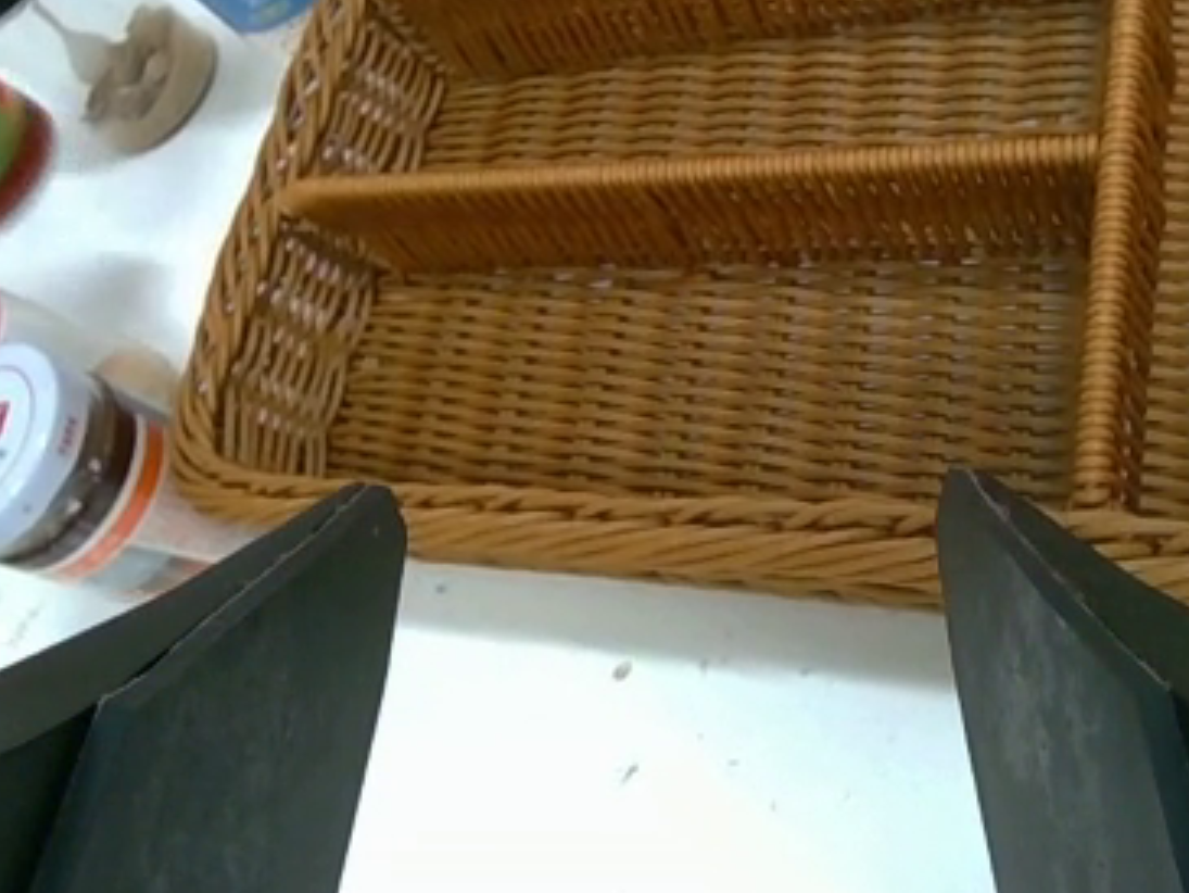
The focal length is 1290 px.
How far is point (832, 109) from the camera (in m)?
0.40
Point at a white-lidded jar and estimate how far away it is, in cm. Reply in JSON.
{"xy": [34, 474], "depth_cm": 34.9}
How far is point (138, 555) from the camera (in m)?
0.38
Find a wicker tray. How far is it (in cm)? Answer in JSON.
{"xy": [737, 174], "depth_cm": 33.4}
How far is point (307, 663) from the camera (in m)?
0.12
